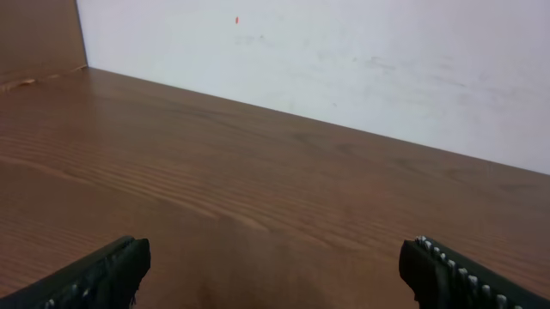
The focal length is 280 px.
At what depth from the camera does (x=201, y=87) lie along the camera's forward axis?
62.5 centimetres

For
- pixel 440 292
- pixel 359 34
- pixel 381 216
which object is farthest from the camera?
pixel 359 34

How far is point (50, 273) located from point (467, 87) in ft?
2.226

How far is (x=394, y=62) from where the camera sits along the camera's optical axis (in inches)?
21.02

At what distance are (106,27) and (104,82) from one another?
12.0cm

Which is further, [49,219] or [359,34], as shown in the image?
[359,34]

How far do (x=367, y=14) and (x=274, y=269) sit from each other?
1.516 feet

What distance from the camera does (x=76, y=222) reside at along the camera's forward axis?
28.8cm

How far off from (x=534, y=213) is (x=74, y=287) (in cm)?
61.3

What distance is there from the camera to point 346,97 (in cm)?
58.2

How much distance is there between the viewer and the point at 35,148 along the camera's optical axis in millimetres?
375

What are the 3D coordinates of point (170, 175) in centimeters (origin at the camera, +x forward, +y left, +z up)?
(37.7, 14.4, -2.8)

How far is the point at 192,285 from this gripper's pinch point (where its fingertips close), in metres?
0.196

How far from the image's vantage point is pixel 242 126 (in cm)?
53.2

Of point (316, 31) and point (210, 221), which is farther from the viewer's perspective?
point (316, 31)

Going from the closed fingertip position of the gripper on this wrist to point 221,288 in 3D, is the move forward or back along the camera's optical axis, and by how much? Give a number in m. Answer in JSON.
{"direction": "forward", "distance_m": 0.160}

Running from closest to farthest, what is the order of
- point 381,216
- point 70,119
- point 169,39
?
point 381,216 → point 70,119 → point 169,39

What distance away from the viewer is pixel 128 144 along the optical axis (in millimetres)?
420

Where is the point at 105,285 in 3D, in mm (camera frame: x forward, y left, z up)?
(71, 44, -33)

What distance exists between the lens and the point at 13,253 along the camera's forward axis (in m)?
0.249

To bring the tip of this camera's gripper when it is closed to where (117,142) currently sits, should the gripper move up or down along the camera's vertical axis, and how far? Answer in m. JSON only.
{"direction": "up", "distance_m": 0.053}

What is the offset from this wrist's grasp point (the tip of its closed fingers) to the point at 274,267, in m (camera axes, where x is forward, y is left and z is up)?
(0.189, 0.002, -0.081)

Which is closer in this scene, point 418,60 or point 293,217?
point 293,217

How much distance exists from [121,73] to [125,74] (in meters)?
0.010

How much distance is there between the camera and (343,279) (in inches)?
11.27

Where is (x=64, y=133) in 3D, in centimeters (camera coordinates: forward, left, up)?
(41.5, 32.0, 3.2)

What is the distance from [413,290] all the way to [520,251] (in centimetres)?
41.0
